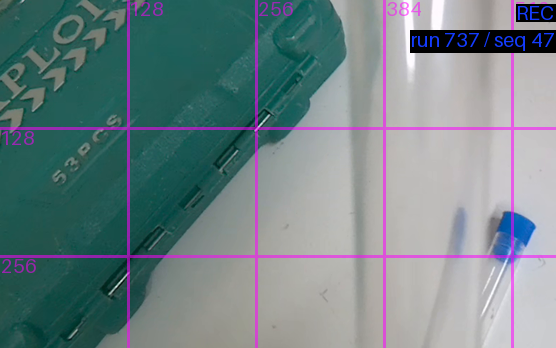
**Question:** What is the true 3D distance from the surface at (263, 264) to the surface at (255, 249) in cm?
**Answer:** Roughly 1 centimetre

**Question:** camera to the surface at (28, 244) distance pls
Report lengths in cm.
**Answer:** Roughly 24 centimetres

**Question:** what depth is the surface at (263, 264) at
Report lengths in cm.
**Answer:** Roughly 25 centimetres

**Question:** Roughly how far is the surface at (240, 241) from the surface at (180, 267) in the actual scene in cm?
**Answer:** Roughly 3 centimetres

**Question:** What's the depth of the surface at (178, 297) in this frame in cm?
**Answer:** Roughly 27 centimetres

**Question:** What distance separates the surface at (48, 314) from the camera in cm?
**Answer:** Roughly 24 centimetres

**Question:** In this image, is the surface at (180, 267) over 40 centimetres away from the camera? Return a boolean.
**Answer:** False

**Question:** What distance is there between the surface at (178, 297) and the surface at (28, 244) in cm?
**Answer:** Roughly 7 centimetres

